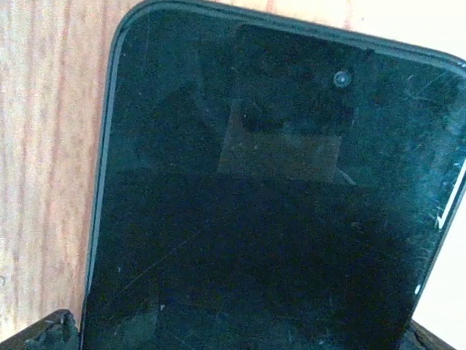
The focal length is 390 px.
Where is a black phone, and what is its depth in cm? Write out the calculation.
Position in the image: (289, 160)
Edges: (95, 212), (439, 247)
Size in pixels = sqrt((439 - 95)**2 + (247 - 212)**2) = 346 px
True size ~ 7.3 cm
Distance from the camera = focal length * true size / size in pixels = 390 * 7.3 / 346 = 8.2 cm
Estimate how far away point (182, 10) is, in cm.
7.1
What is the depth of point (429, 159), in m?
0.075
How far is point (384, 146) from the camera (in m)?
0.075
